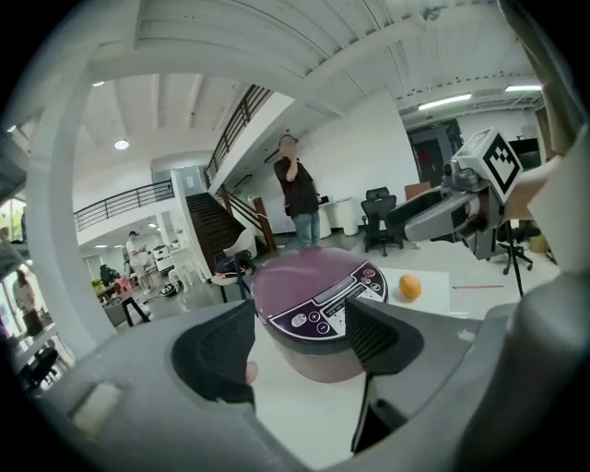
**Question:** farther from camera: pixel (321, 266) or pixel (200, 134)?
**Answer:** I think pixel (200, 134).

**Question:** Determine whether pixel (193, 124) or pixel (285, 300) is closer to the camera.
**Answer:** pixel (285, 300)

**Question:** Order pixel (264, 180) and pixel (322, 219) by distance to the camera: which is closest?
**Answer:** Going with pixel (322, 219).

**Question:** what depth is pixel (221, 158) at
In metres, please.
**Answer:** 3.70 metres from the camera.

